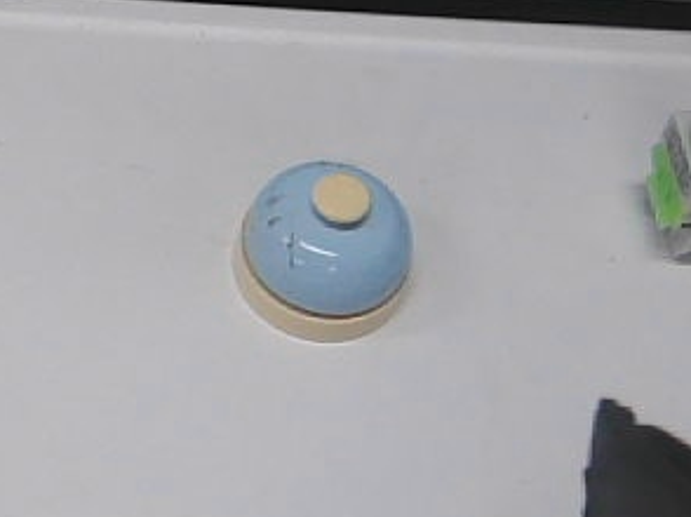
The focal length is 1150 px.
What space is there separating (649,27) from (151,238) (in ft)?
0.845

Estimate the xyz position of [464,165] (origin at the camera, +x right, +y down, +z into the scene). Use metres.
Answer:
(0.047, -0.037, 0.460)

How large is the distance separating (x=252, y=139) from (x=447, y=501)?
0.159 m

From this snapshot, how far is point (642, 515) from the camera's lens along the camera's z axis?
0.103 meters

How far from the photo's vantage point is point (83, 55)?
0.457 m

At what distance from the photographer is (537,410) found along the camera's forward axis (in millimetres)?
404

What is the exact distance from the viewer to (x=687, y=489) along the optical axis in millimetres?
99

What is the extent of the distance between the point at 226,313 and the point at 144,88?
10.8 cm

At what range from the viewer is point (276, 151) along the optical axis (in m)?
0.447

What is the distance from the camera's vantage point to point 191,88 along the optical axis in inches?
18.00

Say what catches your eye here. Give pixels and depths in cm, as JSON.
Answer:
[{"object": "bell", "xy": [323, 250], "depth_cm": 38.4}]

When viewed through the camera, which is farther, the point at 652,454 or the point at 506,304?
the point at 506,304

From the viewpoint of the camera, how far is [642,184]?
47.0cm

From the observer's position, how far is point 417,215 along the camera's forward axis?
44.3 cm

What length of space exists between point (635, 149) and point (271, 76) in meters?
0.151

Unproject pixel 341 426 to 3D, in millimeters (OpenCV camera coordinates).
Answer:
(-1, 56, 386)

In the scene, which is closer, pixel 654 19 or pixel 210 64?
pixel 210 64

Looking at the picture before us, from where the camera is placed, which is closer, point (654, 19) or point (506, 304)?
point (506, 304)
